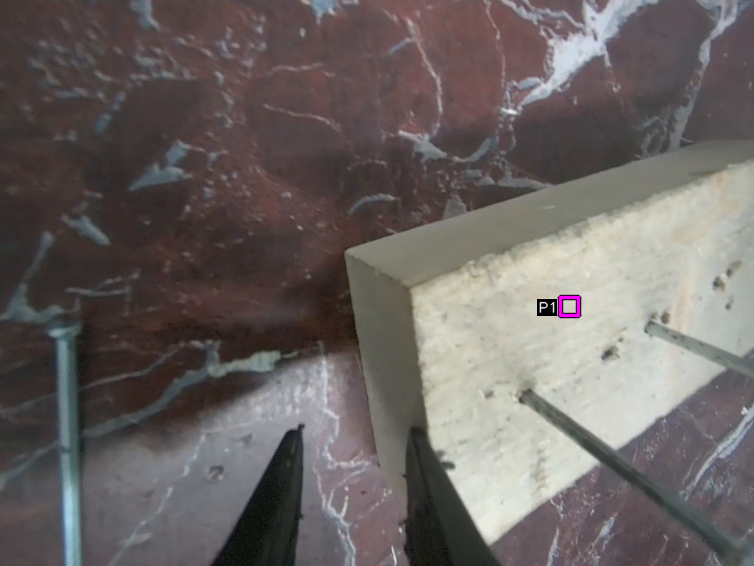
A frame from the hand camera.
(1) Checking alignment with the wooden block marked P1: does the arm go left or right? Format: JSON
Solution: {"result": "right"}
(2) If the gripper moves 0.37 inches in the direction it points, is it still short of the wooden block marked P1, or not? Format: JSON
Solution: {"result": true}
